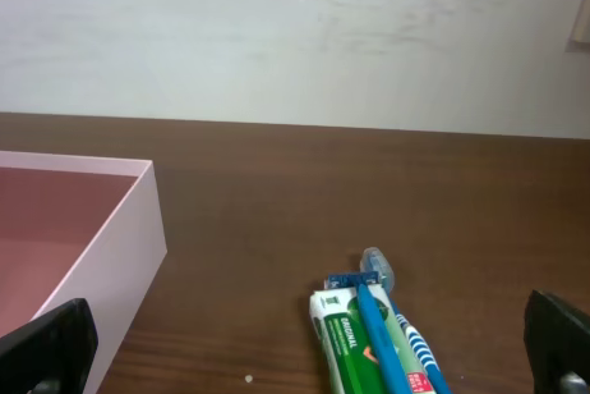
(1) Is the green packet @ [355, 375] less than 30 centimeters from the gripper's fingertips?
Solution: yes
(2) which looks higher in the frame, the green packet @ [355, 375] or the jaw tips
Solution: the jaw tips
